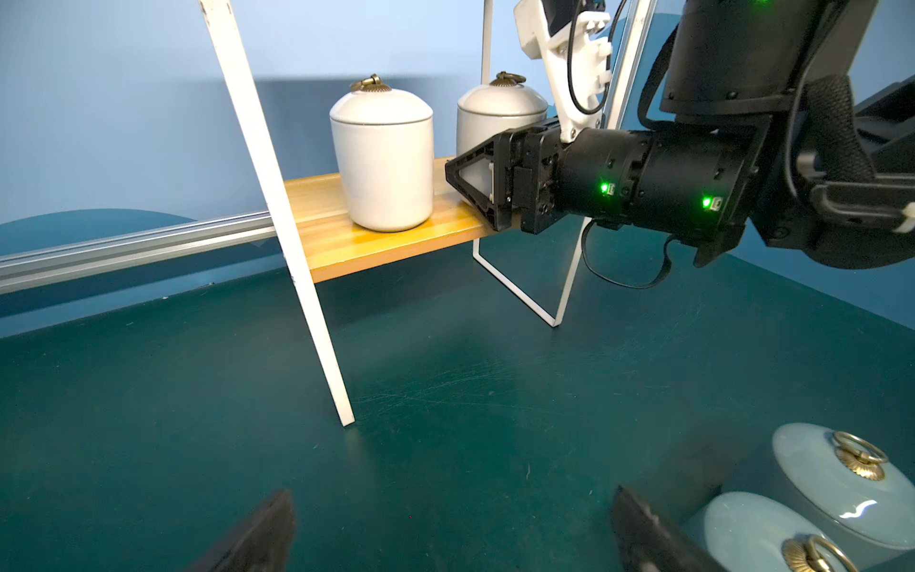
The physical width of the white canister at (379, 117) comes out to 2.8 inches.
